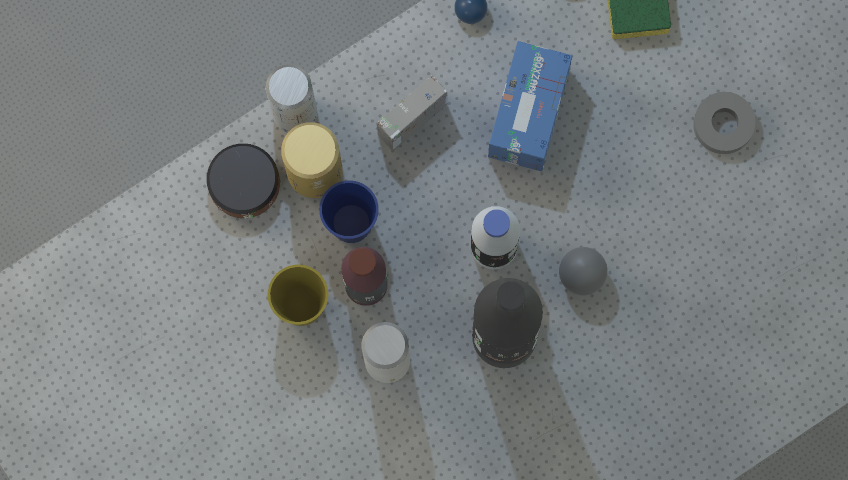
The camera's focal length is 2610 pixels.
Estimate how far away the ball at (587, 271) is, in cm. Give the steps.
Physical span ≈ 5.6 cm
Edges: (559, 271), (607, 271)
Apparent span = 607 − 559 = 48 px
Distance = focal length × physical span ÷ apparent span = 2610 × 5.6 ÷ 48 = 304.5 cm
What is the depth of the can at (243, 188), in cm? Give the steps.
Physical span ≈ 8.8 cm
Edges: (243, 143), (243, 217)
Apparent span = 217 − 143 = 74 px
Distance = focal length × physical span ÷ apparent span = 2610 × 8.8 ÷ 74 = 310.4 cm
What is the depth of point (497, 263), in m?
3.042
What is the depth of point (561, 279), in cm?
304.5
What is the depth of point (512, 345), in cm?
287.7
